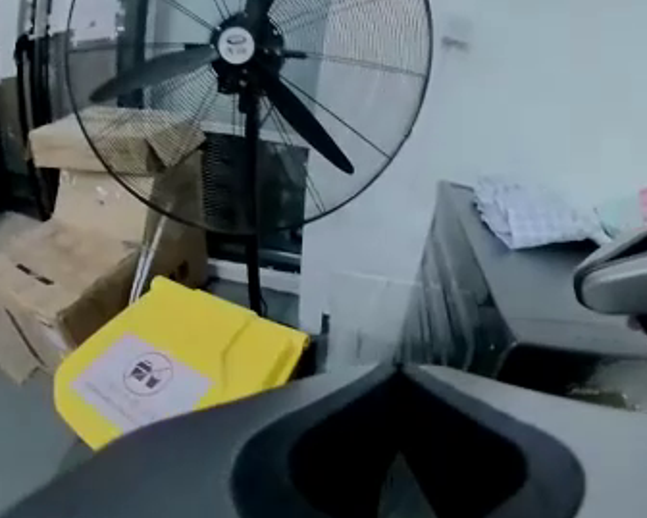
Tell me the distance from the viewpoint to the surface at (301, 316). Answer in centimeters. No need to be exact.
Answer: ~123 centimeters
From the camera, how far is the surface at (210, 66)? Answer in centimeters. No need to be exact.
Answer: ~49 centimeters
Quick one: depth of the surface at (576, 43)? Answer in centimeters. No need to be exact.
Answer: ~50 centimeters
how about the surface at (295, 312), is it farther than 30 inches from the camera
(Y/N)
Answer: Y
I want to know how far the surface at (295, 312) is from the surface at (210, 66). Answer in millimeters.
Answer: ~1095 millimeters
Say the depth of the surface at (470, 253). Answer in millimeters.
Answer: ~357 millimeters
